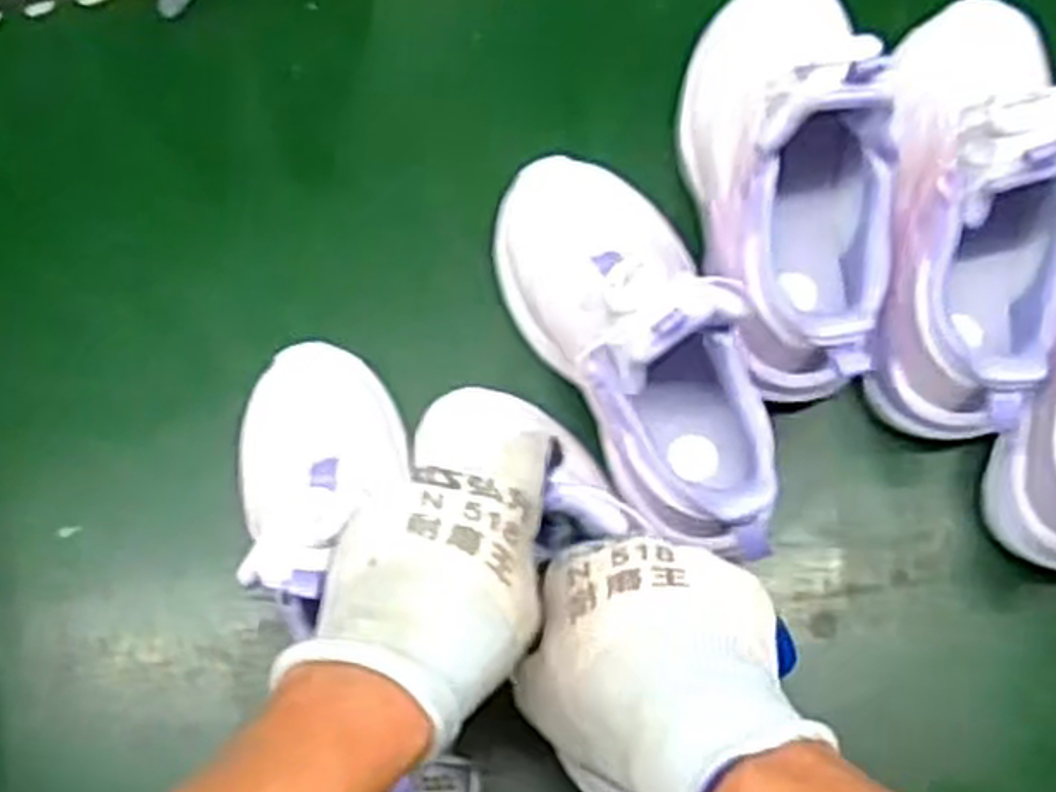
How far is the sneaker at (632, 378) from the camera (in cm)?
53.0
